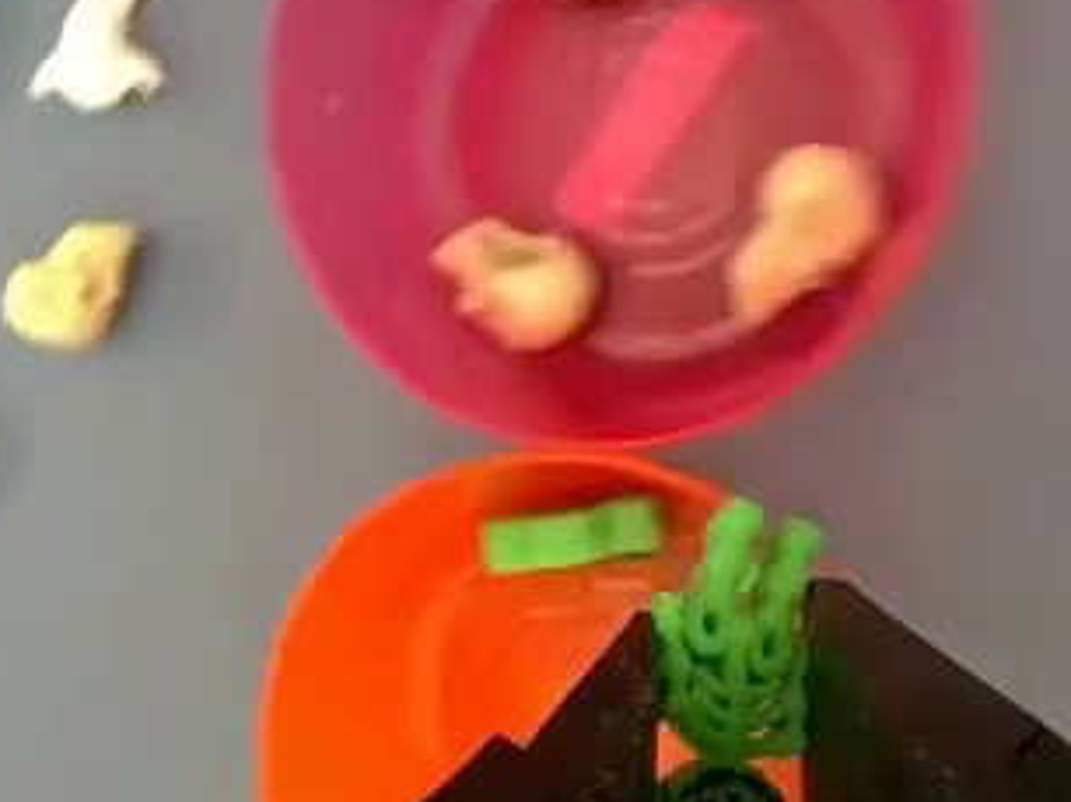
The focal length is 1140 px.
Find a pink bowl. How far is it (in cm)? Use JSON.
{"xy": [621, 117], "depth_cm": 22.2}
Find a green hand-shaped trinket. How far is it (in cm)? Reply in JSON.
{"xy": [733, 642], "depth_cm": 9.8}
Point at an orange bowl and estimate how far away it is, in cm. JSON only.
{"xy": [442, 688], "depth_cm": 23.7}
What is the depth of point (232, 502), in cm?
25.8
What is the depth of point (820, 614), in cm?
9.6
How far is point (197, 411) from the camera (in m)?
0.258
